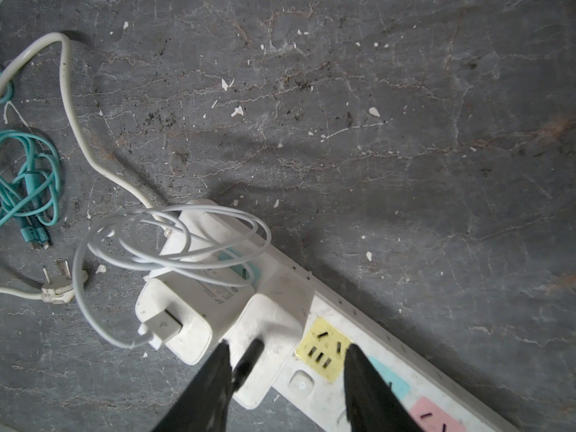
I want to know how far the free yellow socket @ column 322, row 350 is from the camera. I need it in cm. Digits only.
17.4
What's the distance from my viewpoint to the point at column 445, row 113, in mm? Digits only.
177
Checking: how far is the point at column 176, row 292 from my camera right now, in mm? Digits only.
127
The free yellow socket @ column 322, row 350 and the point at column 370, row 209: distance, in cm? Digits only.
10.5
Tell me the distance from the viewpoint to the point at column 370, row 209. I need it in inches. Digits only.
7.5
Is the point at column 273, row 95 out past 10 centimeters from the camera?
yep
